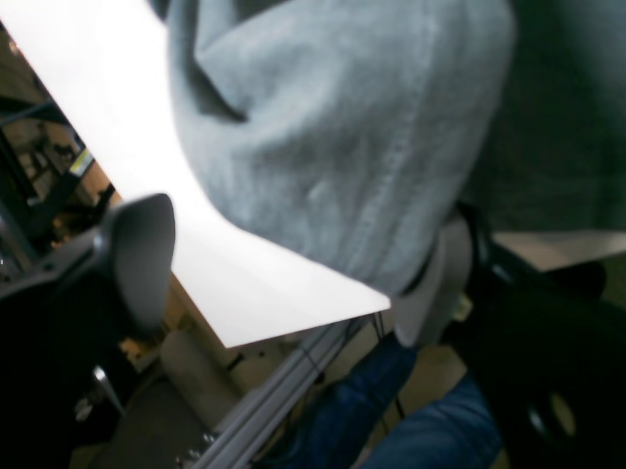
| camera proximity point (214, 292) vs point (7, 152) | Point (214, 292). |
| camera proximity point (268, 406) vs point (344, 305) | Point (344, 305). |
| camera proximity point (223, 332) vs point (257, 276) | Point (257, 276). |
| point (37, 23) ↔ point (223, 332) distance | 35.2 cm. |
